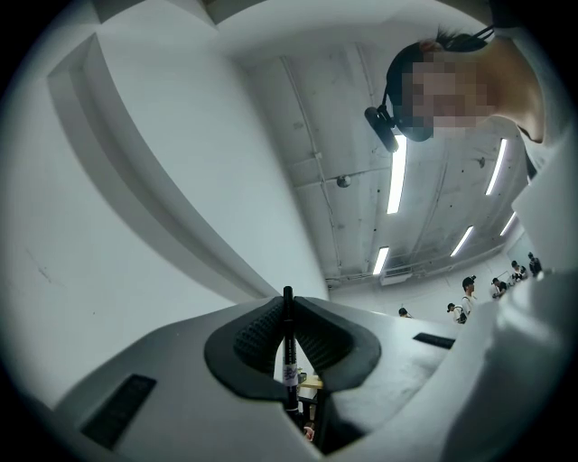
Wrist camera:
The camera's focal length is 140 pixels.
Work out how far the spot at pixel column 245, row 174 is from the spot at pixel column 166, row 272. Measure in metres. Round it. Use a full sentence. The spot at pixel column 245, row 174 and the spot at pixel column 166, row 272 sit about 0.64 m from each other.
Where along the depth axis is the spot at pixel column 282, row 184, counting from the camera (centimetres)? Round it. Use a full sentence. The depth of the spot at pixel column 282, row 184 is 145 cm.
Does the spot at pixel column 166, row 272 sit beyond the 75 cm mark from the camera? No.
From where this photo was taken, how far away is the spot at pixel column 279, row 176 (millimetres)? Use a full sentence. The spot at pixel column 279, row 176 appears at a camera distance of 1406 mm.
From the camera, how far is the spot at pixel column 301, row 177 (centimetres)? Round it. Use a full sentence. Measured from the camera, the spot at pixel column 301, row 177 is 190 cm away.
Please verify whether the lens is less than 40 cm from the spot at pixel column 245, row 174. No.
